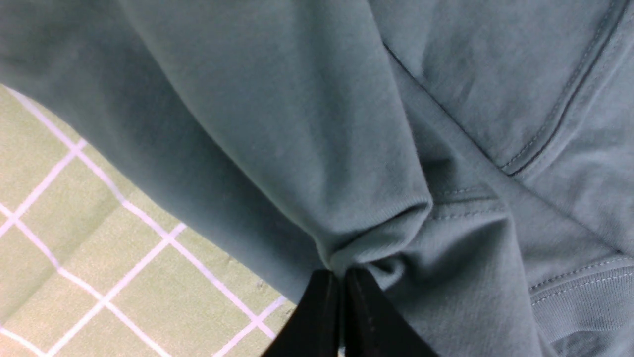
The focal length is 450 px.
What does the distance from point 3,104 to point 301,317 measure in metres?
0.185

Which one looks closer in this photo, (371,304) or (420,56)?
(371,304)

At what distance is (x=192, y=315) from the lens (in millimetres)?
216

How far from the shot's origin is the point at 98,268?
0.213 m

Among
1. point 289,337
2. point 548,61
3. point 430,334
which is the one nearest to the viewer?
point 289,337

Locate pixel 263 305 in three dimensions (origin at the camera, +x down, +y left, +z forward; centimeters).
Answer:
(5.7, 3.0, 21.5)

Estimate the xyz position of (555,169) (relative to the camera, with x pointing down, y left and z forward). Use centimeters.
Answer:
(-0.7, -9.5, 18.6)

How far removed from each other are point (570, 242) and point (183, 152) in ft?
0.541

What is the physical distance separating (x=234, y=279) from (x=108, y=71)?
10.5 centimetres

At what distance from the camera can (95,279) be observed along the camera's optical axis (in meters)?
0.214

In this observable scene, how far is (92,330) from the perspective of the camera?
22.1cm

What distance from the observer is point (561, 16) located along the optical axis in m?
0.170

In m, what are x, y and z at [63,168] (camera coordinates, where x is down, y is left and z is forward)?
(-0.008, 0.117, 0.202)

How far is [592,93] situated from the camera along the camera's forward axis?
17.5 centimetres

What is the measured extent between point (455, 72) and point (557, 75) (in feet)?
0.129

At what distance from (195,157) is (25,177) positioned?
0.096 meters

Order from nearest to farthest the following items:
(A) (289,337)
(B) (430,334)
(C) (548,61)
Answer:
(A) (289,337) < (B) (430,334) < (C) (548,61)

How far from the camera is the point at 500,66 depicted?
0.572 feet

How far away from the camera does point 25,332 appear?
0.224 meters

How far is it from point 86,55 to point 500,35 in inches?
6.02

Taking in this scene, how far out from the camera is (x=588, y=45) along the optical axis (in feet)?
0.566

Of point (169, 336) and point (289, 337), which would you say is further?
point (169, 336)

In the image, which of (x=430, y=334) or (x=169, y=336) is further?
(x=169, y=336)
